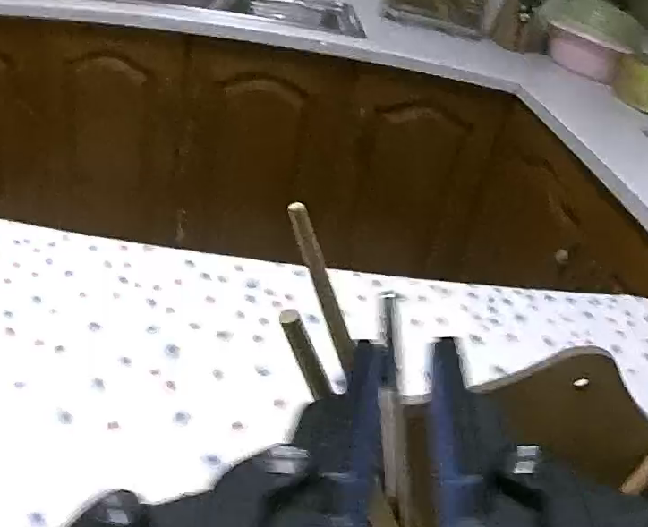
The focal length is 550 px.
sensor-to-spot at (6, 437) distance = 294 mm
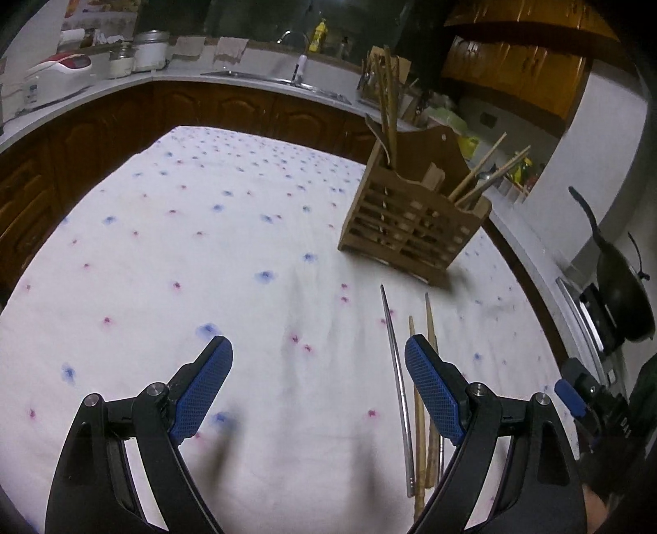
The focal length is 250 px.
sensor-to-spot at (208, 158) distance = 369 mm
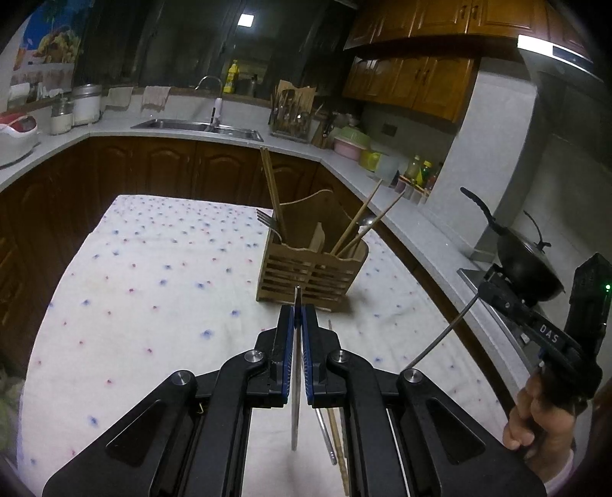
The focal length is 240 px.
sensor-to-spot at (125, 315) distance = 263 mm
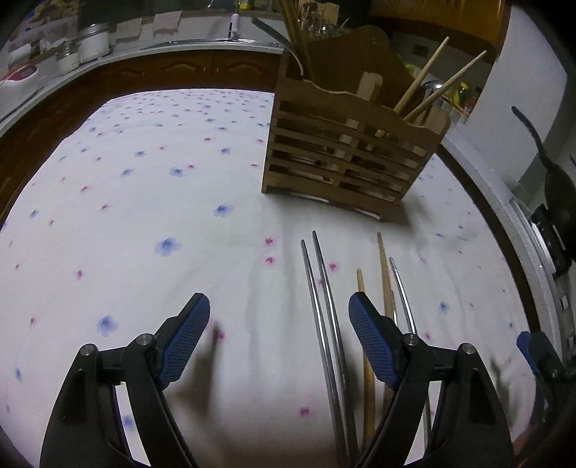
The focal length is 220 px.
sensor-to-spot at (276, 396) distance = 112 mm
